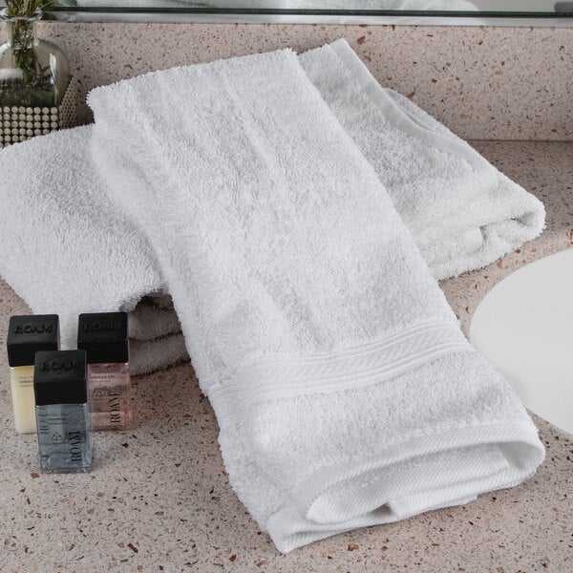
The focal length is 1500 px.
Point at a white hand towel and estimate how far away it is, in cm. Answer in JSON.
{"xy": [303, 303], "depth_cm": 89.6}
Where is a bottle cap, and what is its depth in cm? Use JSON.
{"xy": [31, 337], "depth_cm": 86.9}
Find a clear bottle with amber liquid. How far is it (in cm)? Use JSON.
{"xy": [107, 369], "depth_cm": 89.3}
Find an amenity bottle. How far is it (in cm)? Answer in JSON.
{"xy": [62, 412], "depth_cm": 85.4}
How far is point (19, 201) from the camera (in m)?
1.001
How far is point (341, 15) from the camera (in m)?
1.144
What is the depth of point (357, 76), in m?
1.104
